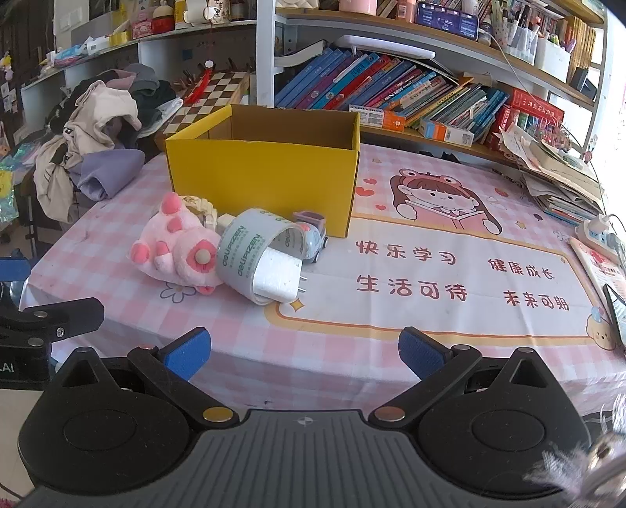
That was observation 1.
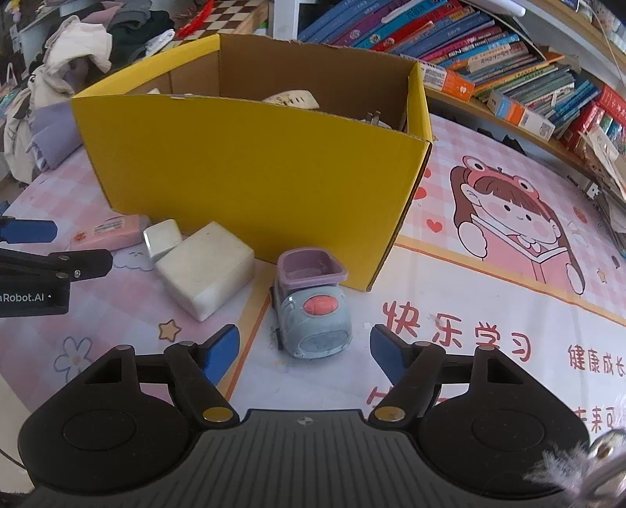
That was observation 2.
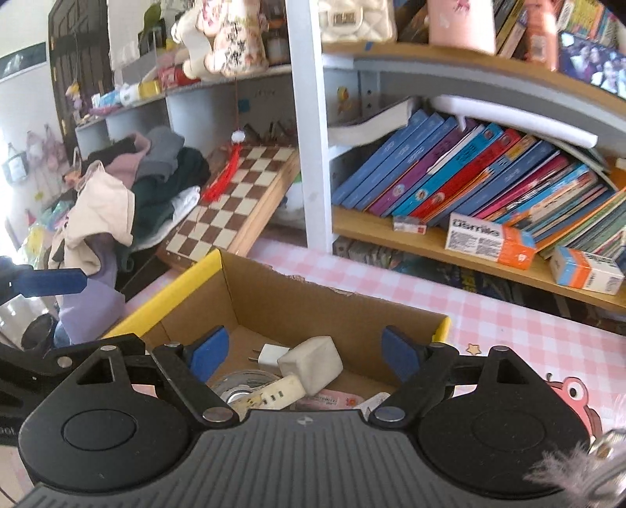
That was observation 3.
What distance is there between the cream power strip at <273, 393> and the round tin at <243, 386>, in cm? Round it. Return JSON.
{"answer_cm": 7}

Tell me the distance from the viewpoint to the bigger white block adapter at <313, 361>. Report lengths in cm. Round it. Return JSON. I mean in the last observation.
{"answer_cm": 26}

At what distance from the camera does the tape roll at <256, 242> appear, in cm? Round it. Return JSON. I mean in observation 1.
{"answer_cm": 24}

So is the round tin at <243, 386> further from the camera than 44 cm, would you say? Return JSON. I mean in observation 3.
{"answer": false}

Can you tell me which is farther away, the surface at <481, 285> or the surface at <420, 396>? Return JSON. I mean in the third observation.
{"answer": "surface at <481, 285>"}

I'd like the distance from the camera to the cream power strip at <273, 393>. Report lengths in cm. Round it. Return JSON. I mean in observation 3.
{"answer_cm": 20}

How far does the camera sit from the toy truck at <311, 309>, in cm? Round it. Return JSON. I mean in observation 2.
{"answer_cm": 15}

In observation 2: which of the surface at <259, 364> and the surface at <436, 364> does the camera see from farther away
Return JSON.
{"answer": "surface at <259, 364>"}

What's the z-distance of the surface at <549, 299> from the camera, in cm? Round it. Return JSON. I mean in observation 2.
{"answer_cm": 21}

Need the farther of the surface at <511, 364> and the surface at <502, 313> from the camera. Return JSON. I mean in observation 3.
{"answer": "surface at <502, 313>"}

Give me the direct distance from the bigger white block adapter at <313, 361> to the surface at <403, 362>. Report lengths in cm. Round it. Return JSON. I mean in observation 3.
{"answer_cm": 16}

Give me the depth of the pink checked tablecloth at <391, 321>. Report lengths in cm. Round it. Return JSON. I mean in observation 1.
{"answer_cm": 28}

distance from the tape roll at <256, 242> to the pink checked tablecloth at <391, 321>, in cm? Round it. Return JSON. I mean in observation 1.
{"answer_cm": 15}

